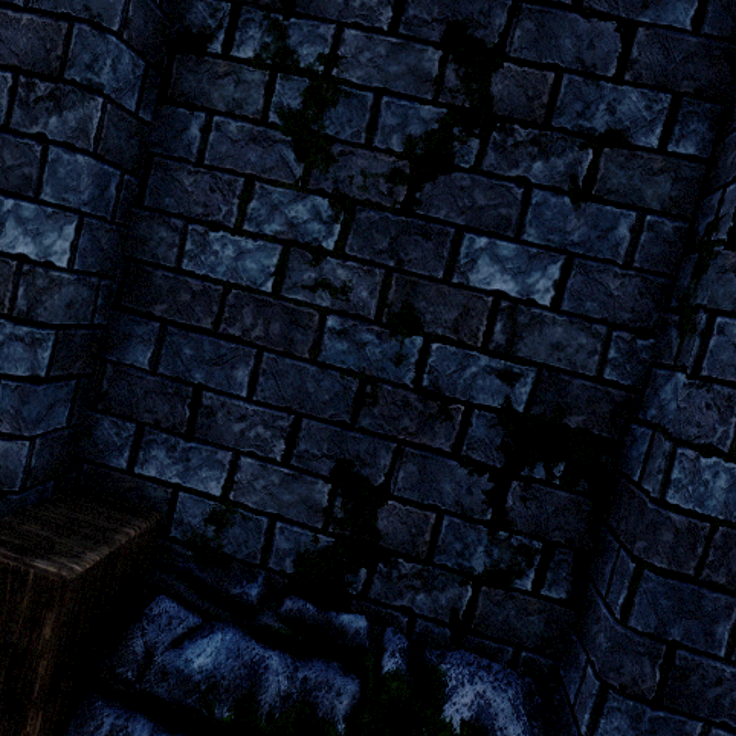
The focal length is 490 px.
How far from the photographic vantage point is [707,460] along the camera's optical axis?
4.31 feet

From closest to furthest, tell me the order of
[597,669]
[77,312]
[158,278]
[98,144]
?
[597,669] → [98,144] → [77,312] → [158,278]

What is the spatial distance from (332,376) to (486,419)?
0.56 m

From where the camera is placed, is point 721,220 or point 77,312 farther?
point 77,312

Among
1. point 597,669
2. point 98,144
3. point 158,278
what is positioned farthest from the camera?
point 158,278

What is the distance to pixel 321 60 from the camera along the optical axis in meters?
1.65

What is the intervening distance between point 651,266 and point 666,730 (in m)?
1.37

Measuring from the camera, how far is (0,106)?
1.53m

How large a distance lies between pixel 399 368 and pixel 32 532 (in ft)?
4.06

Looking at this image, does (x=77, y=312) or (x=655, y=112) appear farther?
(x=77, y=312)

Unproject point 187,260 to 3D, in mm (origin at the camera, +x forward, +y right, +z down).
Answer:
(1788, -652, -395)

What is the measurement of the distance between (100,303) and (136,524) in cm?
79

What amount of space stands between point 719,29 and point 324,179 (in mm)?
1369

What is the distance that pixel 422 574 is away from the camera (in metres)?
1.76

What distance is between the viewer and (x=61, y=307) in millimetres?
1622

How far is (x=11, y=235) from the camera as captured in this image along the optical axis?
1.56 metres

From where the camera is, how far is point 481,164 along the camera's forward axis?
1.60 m

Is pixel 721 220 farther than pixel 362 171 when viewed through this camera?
No

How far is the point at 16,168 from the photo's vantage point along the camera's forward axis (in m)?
1.54

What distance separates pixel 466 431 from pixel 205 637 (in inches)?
43.0

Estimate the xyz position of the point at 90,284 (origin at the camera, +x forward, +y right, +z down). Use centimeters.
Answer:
(172, -95, -29)

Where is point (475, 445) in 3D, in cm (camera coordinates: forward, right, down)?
(169, 38, 26)

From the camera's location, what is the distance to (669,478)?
1.35 metres
